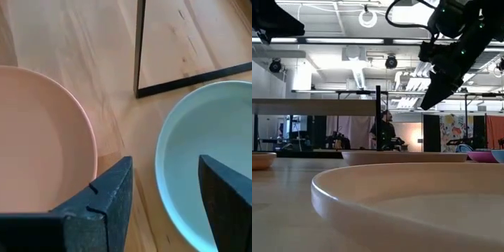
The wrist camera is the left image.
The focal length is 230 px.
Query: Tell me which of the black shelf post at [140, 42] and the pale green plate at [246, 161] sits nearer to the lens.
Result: the black shelf post
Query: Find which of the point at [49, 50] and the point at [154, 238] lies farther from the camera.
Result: the point at [49, 50]
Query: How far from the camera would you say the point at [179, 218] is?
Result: 211 millimeters
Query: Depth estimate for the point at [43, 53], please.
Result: 273 millimeters
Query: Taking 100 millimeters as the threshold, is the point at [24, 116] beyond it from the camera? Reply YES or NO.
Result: YES
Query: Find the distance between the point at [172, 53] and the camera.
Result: 277 millimeters
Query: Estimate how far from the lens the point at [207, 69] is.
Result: 271 millimeters
